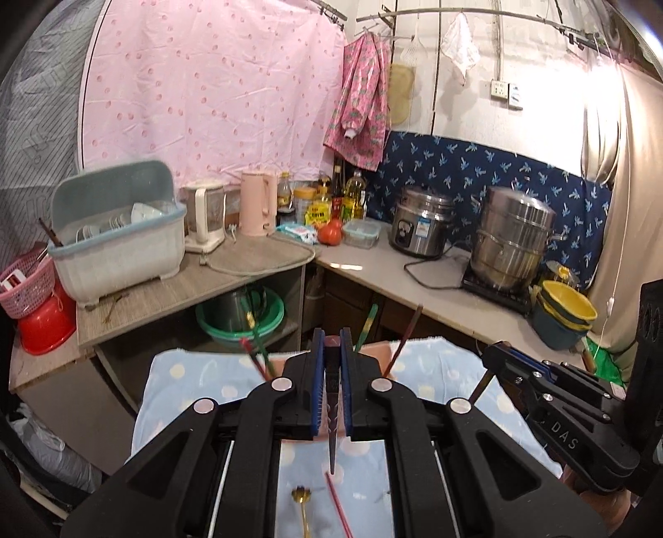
Operator: between the spot at x=247, y=225 and the desk @ x=186, y=385 which is further from camera
Robot: The spot at x=247, y=225.
Operator: Determine whether the spot at x=154, y=314 is located at a distance greater than 40 centimetres from the camera.
Robot: Yes.
Operator: How far off is the spot at x=231, y=90 from whoever took this picture? A rough figure will do. Spell it out.
Robot: Seventy-two centimetres.
Operator: Please tell me the depth of the spot at x=495, y=255 as seen from the camera. A rough figure will do. Spell it out.
Robot: Seventy-one centimetres.
Operator: camera to the spot at x=293, y=479 distance pls
A rough figure will do. Spell it out.
Robot: Twenty-eight centimetres.
Operator: What is the Euclidean distance between the spot at x=141, y=387 and the desk @ x=186, y=385? A rough figure will do. Spell it out.
Robot: Forty-seven centimetres.
